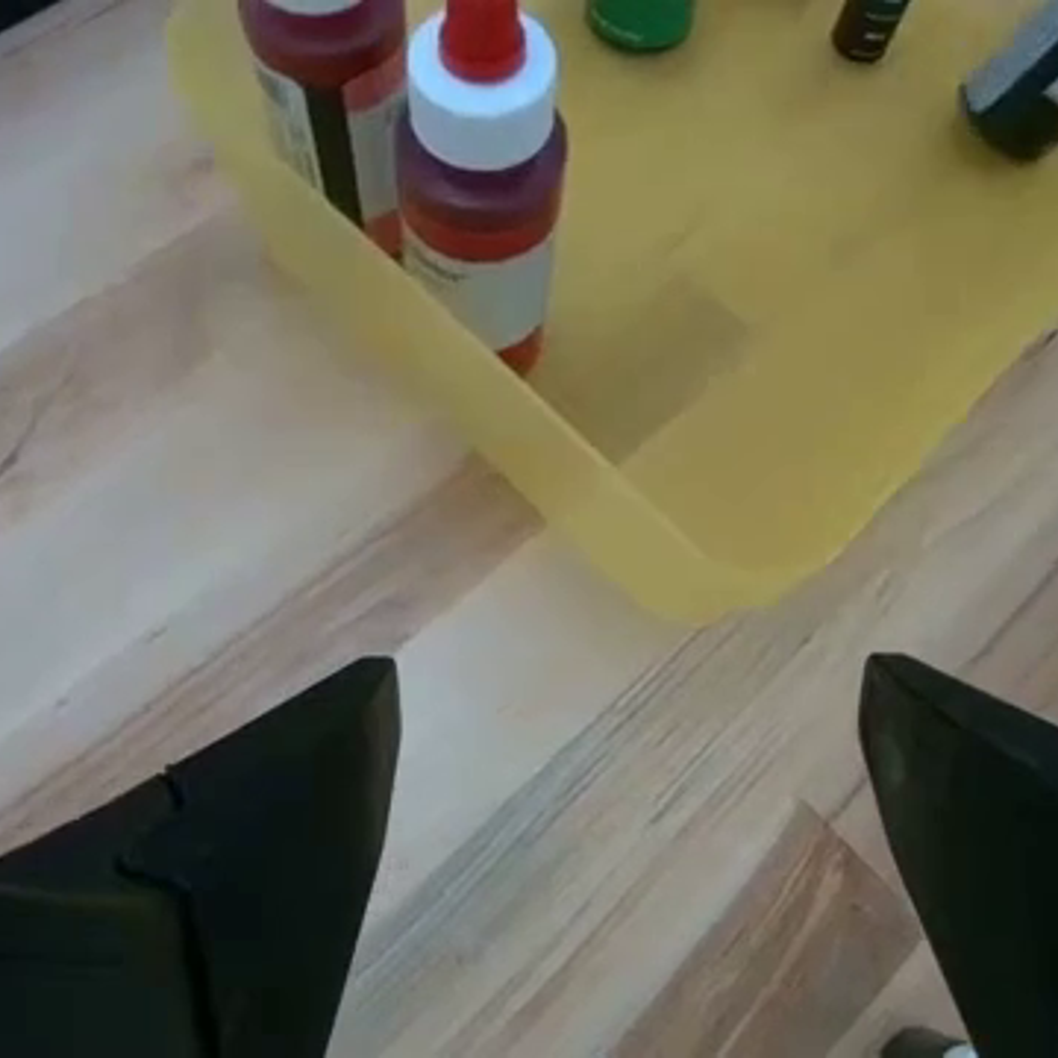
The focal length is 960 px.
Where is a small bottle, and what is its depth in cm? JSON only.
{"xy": [480, 127], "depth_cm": 16.4}
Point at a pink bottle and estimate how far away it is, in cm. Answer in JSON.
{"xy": [324, 42], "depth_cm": 18.7}
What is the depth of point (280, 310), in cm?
25.8
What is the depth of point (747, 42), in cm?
30.6
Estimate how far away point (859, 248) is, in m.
0.28
